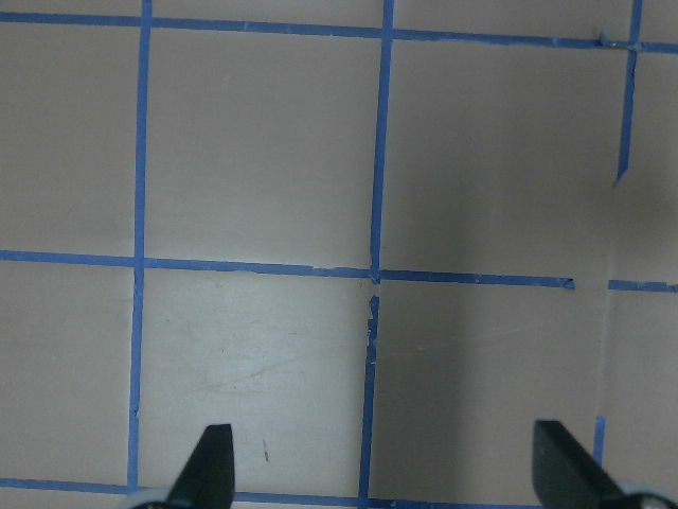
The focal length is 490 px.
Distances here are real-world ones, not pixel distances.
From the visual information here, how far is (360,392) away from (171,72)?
0.376 metres

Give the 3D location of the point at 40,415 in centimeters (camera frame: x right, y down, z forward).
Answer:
(-31.5, 16.8, 50.8)

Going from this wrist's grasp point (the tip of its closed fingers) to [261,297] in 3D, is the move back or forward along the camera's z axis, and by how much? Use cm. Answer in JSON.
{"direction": "forward", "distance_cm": 34.0}

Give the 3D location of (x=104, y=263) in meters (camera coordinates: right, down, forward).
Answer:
(-0.244, 0.010, 0.499)

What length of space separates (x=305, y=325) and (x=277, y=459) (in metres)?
0.145

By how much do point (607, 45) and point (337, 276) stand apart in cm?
35.4

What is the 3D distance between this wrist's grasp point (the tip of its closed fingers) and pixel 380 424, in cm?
36.7

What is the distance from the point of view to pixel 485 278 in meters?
0.498

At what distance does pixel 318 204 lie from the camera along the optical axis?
1.625 feet

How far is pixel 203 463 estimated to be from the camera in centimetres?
12.2

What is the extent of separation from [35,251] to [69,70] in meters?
0.186

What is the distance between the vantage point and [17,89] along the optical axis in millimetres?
489

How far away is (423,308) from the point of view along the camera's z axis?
501 millimetres

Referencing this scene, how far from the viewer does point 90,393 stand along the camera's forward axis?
1.661 ft

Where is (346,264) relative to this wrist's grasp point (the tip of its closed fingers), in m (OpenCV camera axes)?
(-0.009, -0.047, 0.338)

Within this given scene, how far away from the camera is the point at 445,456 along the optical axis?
0.509 metres

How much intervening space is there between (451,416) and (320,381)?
0.141m

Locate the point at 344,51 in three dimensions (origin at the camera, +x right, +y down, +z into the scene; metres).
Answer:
(0.001, -0.201, 0.487)

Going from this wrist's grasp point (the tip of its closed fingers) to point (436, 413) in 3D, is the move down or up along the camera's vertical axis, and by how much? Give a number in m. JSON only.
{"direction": "down", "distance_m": 0.106}

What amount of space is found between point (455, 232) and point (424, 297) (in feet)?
0.238

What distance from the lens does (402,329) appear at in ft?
1.646

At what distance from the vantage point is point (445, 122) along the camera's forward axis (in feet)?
1.608
